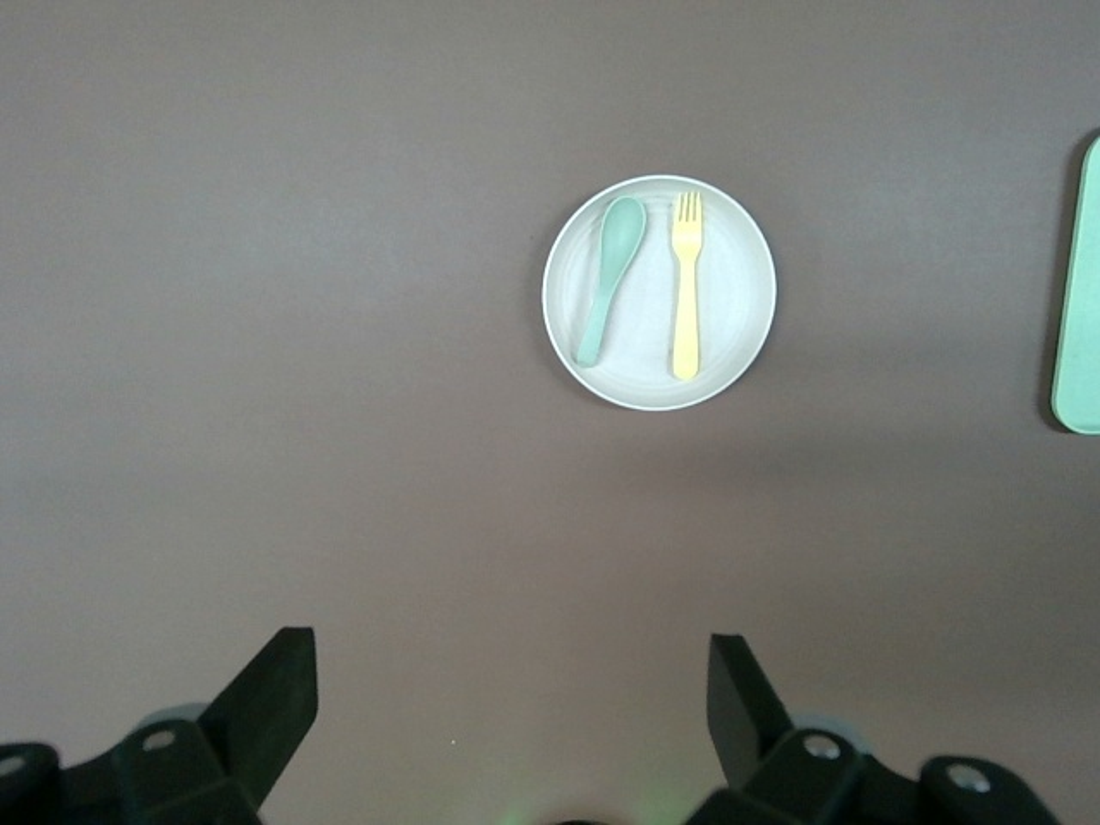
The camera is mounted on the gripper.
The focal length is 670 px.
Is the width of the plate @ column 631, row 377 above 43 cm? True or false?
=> False.
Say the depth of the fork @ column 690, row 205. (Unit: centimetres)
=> 57.1 cm.
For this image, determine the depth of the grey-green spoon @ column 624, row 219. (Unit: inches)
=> 22.4 in.
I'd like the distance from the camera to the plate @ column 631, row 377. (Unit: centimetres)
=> 60.7 cm.
